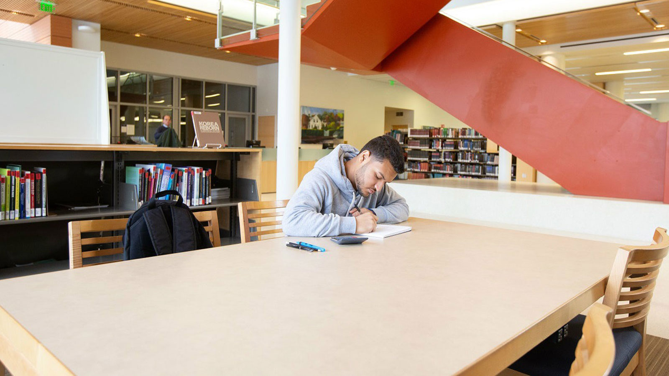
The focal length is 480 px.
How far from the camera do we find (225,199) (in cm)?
410

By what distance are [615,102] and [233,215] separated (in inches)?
138

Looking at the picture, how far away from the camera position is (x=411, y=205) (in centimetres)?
537

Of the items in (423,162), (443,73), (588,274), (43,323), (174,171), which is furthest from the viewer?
(423,162)

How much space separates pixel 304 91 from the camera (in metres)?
13.2

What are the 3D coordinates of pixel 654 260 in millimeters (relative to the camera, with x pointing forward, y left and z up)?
(1462, -977, -220)

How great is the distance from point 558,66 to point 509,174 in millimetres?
3050

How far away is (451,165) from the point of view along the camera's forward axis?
1245cm

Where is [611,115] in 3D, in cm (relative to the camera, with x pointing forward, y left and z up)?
(424, -246, 65)

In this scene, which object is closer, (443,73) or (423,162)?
(443,73)

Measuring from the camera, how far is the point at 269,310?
1.04 metres

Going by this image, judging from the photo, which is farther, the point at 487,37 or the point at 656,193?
the point at 487,37

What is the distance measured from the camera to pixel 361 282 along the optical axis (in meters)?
1.29

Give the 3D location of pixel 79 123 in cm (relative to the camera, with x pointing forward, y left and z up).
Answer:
(356, 190, 48)

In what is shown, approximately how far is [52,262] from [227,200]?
1335 mm

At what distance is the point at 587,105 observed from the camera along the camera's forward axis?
4375 mm

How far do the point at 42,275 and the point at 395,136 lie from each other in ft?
41.8

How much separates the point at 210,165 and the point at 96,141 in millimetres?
995

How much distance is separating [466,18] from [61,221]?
6.95 metres

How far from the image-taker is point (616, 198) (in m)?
4.19

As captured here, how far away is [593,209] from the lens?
408cm

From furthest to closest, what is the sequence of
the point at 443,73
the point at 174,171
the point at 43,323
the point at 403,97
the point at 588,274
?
the point at 403,97
the point at 443,73
the point at 174,171
the point at 588,274
the point at 43,323

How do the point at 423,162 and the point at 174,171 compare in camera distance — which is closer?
the point at 174,171
